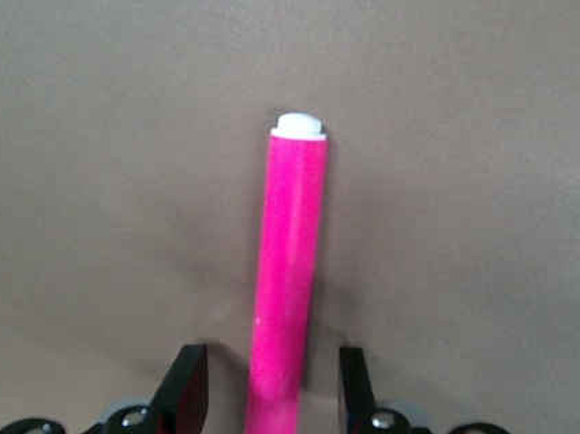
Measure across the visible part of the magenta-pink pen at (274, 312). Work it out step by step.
True size: about 1.4 cm
Edge pixels: (256, 311), (307, 316)
Size in pixels = sqrt((307 - 256)^2 + (316 - 311)^2) = 51 px
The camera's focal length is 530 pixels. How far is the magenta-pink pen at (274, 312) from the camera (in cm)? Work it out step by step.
Depth = focal length * true size / size in pixels = 530 * 1.4 / 51 = 14.5 cm
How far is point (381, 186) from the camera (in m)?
0.147
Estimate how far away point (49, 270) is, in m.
0.158
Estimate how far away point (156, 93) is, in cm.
14.8
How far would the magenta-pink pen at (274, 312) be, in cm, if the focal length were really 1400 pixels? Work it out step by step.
Depth = focal length * true size / size in pixels = 1400 * 1.4 / 51 = 38.4 cm
